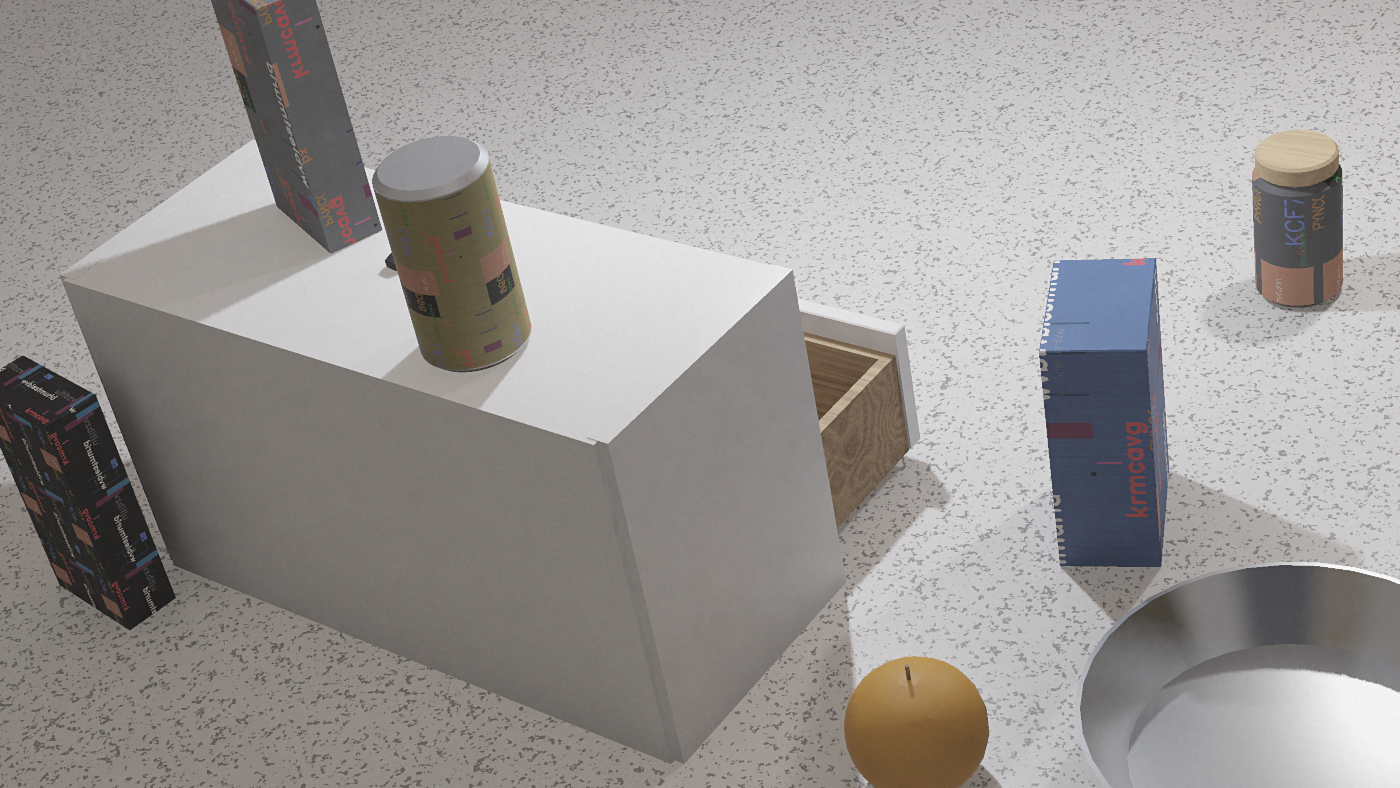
### Guess how far the jar seen at (x=1298, y=218) is from the lens.
About 159 cm.

### Estimate the distance that separates the spot at pixel (x=133, y=472) and the box seen at (x=1105, y=411).
75 cm or so.

### How far away does the box seen at (x=1105, y=411) sit from the point where this was shot?
Depth: 137 cm.

### I need to know if the spot at pixel (x=1167, y=203) is closer than 400 cm to the camera.
Yes.

